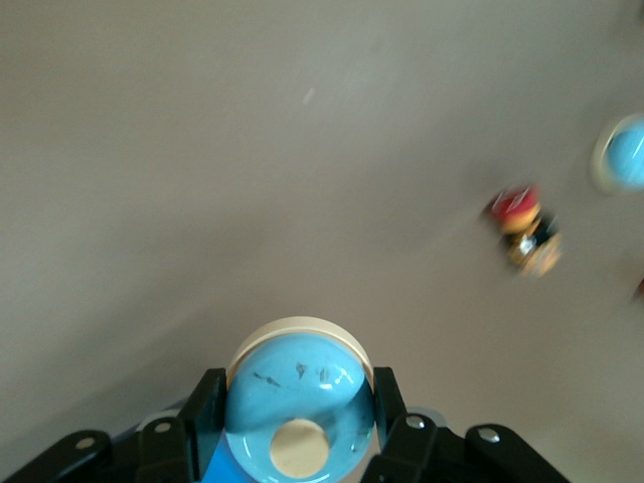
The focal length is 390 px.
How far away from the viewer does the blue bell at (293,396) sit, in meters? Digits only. 0.132
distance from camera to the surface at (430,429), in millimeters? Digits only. 109
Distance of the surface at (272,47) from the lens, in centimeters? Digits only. 31.0
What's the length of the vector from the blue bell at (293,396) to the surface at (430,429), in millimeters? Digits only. 46
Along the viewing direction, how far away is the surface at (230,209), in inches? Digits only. 12.9
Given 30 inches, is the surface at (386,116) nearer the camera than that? yes
